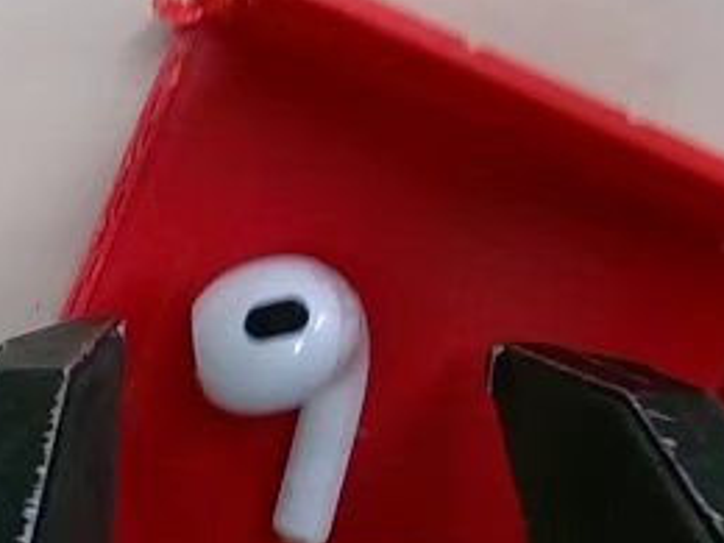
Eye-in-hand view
Prompt: For the log: distance between the point at [399, 232] and the red tray at pixel [583, 254], in m?
Response: approx. 0.020m

Prompt: how far is the point at [683, 232] from the point at [544, 15] in real life
Give it in m.
Response: approx. 0.027m

Prompt: Tell me the distance between the point at [307, 87] and the point at [480, 302]. Give it in m.
Response: approx. 0.029m

